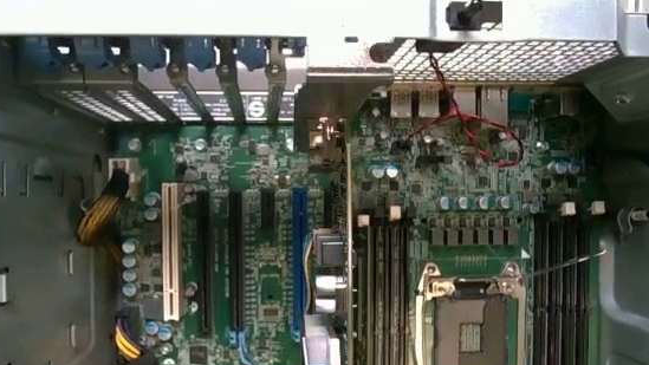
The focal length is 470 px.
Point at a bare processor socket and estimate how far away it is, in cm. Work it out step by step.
Location: (469, 330)
Endpoints: (435, 338), (505, 338)
Size in the image = 505 - 435 = 70 px
Physical size ≈ 4.8 cm
Depth = focal length · physical size / size in the image = 470 · 4.8 / 70 = 32.2 cm
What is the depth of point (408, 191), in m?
0.308
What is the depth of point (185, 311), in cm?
30.1
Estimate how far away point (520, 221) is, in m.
0.312
